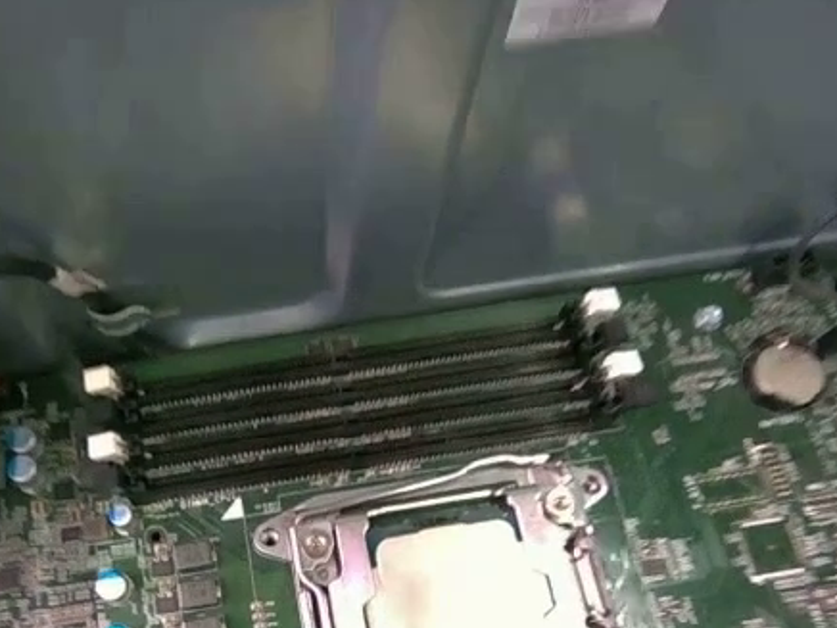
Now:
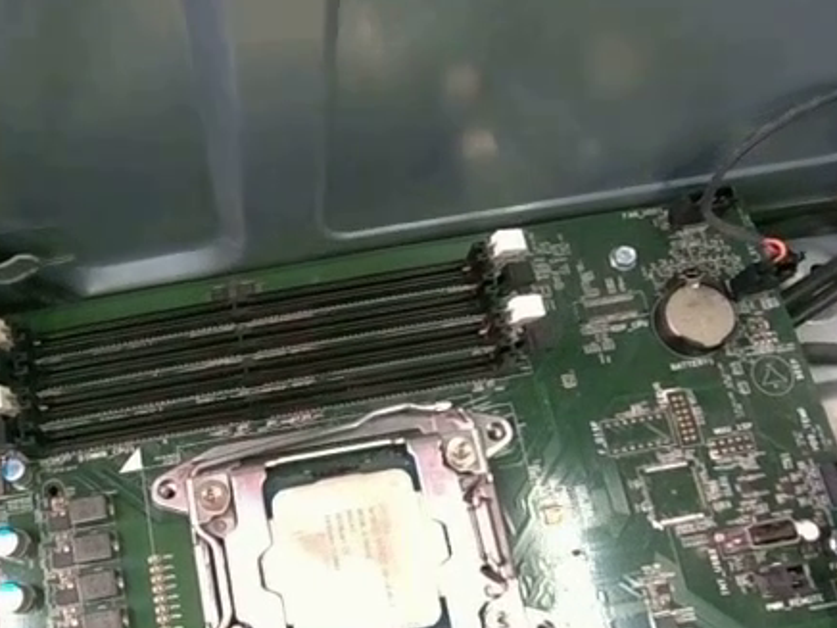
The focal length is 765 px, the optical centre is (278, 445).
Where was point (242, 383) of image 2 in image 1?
[341, 434]
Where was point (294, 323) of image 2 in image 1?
[391, 377]
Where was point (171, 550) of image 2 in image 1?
[273, 597]
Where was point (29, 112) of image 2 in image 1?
[174, 173]
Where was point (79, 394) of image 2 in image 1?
[182, 443]
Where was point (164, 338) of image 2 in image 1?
[264, 390]
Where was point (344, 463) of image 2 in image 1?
[444, 514]
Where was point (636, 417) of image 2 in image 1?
[729, 472]
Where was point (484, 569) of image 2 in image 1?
[588, 620]
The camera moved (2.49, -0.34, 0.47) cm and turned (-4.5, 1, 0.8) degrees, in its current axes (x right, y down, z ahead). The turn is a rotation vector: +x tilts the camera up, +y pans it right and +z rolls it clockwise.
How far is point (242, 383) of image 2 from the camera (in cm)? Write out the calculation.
Match in image 1: (341, 434)
Lens distortion: small
Corrected for the turn = (341, 434) rotated by (4.5, -1, -0.8) degrees = (327, 373)
Disparity in x = 327 - 242 = 85 px
Pixels from centre = 327 - 278 = 49 px
Depth = (focal length * move right - pixels from centre * move ahead) / disparity = (765 * 2.49 - 49 * 0.47) / 85 = (1904.85 - 23.03) / 85 = 1881.82 / 85 = 22.1 cm
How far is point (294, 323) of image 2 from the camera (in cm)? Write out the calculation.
Match in image 1: (391, 377)
Lens distortion: small
Corrected for the turn = (391, 377) rotated by (4.5, -1, -0.8) degrees = (377, 315)
Disparity in x = 377 - 294 = 83 px
Pixels from centre = 377 - 278 = 99 px
Depth = (focal length * move right - pixels from centre * move ahead) / disparity = (765 * 2.49 - 99 * 0.47) / 83 = (1904.85 - 46.53) / 83 = 1858.32 / 83 = 22.4 cm
